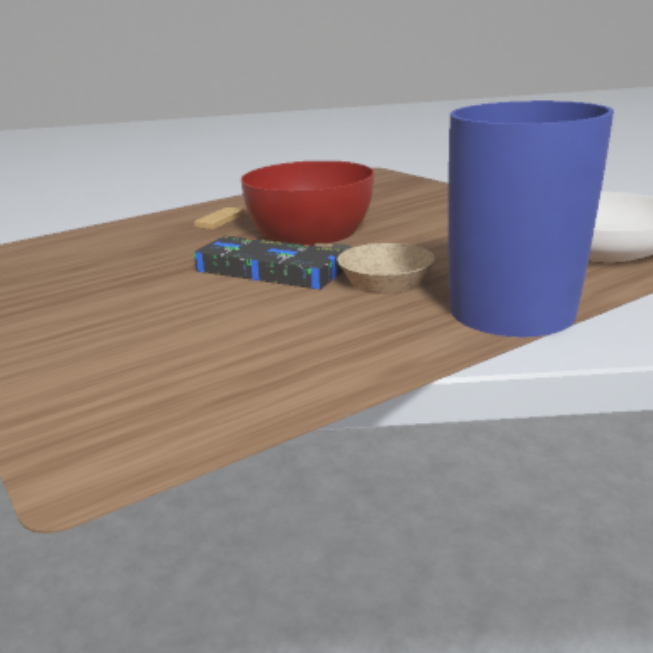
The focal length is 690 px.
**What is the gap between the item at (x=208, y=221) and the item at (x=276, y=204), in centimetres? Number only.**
3.7

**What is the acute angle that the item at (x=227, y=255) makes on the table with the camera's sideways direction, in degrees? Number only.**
26

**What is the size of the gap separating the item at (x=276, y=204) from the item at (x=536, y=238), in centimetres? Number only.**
13.5

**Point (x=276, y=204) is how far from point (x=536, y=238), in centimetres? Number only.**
24.2

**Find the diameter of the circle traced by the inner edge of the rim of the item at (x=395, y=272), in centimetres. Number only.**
6.6

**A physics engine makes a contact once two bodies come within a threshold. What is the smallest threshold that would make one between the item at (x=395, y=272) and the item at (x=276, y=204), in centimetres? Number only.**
5.6

